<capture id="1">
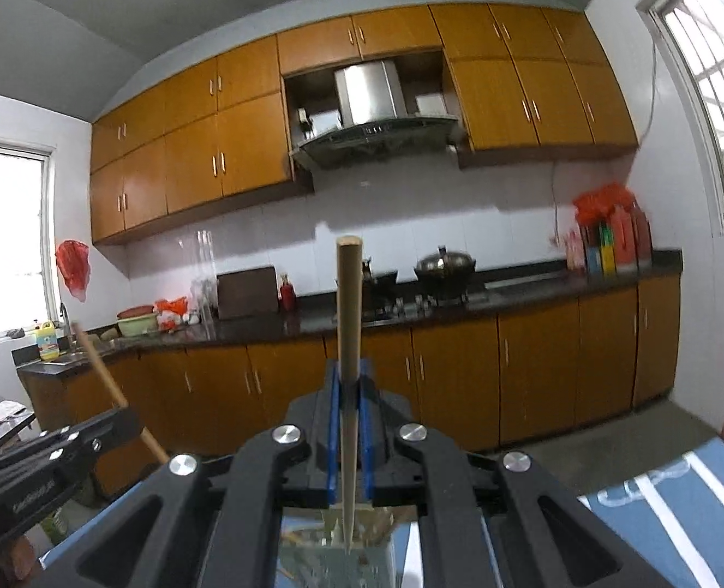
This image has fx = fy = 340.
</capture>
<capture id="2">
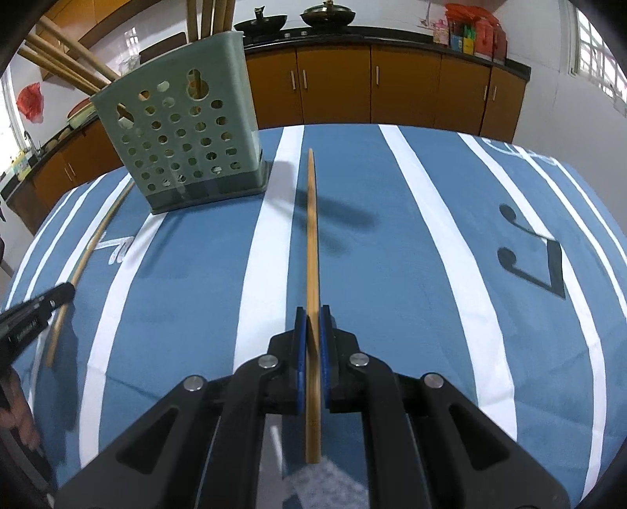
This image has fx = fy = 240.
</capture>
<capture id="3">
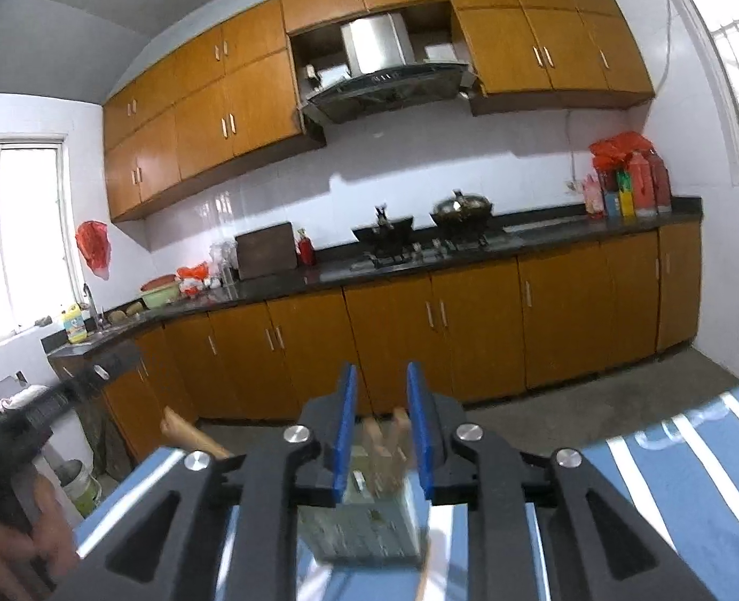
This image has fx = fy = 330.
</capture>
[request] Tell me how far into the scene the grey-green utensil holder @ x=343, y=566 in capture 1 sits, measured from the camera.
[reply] 0.27 meters
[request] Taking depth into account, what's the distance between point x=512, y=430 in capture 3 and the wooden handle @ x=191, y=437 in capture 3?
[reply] 1.37 meters
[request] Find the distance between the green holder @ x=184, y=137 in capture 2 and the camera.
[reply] 0.15 meters
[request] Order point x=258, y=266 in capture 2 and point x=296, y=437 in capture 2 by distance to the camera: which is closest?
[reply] Point x=296, y=437 in capture 2
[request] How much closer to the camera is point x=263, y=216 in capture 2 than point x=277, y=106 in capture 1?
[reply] 1.35 meters
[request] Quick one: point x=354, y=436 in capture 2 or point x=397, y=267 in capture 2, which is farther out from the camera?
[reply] Point x=397, y=267 in capture 2
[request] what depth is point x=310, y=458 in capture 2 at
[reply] 0.08 meters
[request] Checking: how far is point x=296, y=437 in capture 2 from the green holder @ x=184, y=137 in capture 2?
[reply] 0.21 meters
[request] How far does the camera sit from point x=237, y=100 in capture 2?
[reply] 0.14 meters
